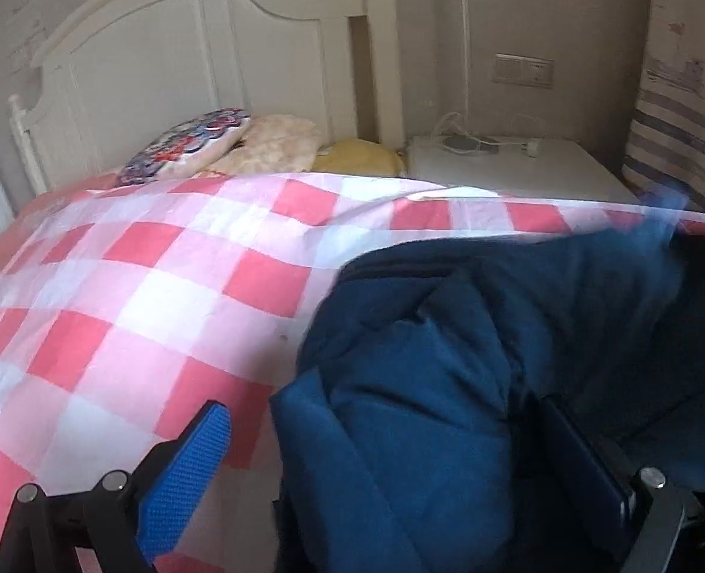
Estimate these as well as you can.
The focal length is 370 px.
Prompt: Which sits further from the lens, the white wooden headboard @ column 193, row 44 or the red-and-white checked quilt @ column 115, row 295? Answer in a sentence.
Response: Of the red-and-white checked quilt @ column 115, row 295 and the white wooden headboard @ column 193, row 44, the more distant from the viewpoint is the white wooden headboard.

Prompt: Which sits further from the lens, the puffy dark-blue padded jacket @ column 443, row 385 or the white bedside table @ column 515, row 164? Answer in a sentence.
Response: Of the white bedside table @ column 515, row 164 and the puffy dark-blue padded jacket @ column 443, row 385, the more distant from the viewpoint is the white bedside table.

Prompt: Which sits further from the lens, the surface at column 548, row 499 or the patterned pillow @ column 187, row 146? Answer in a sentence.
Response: Of the patterned pillow @ column 187, row 146 and the surface at column 548, row 499, the more distant from the viewpoint is the patterned pillow @ column 187, row 146.

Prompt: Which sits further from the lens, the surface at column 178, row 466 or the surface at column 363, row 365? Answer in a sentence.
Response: Of the surface at column 363, row 365 and the surface at column 178, row 466, the more distant from the viewpoint is the surface at column 363, row 365.

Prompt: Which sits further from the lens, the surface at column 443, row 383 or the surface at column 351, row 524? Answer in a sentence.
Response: Of the surface at column 351, row 524 and the surface at column 443, row 383, the more distant from the viewpoint is the surface at column 443, row 383.

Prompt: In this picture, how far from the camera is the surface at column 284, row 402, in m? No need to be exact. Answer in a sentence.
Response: From where the picture was taken, the surface at column 284, row 402 is about 0.11 meters away.

